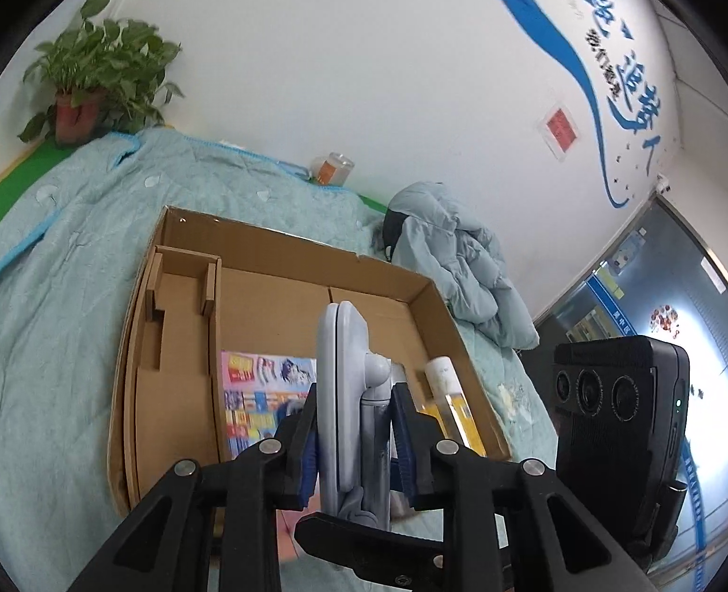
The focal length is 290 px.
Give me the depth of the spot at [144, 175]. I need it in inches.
16.8 in.
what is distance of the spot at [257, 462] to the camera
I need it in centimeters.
6.7 cm.
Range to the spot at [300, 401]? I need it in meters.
0.278 m.
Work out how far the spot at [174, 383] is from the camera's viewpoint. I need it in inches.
8.0 in.
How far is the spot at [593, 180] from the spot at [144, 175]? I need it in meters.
2.041 m.
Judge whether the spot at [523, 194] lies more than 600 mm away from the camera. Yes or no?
Yes.
